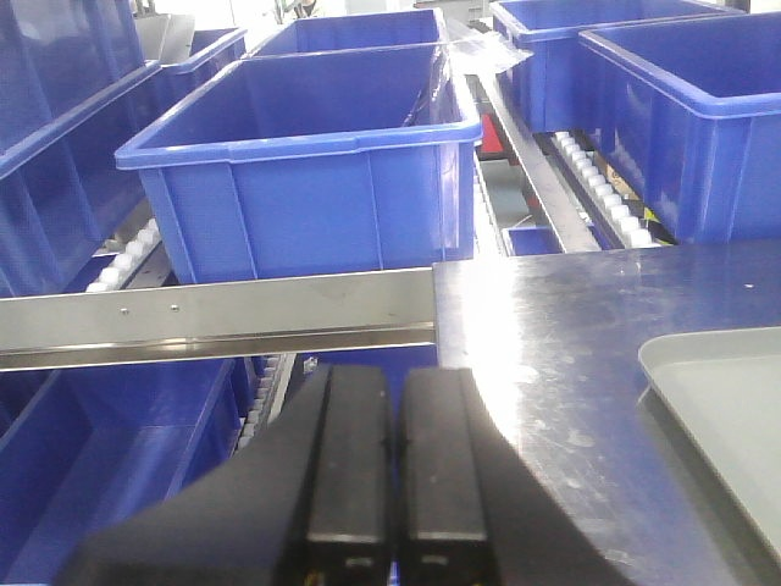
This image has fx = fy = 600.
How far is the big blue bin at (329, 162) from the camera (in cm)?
58.0
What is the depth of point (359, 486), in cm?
8.5
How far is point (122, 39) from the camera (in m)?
0.894
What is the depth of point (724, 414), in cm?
34.4
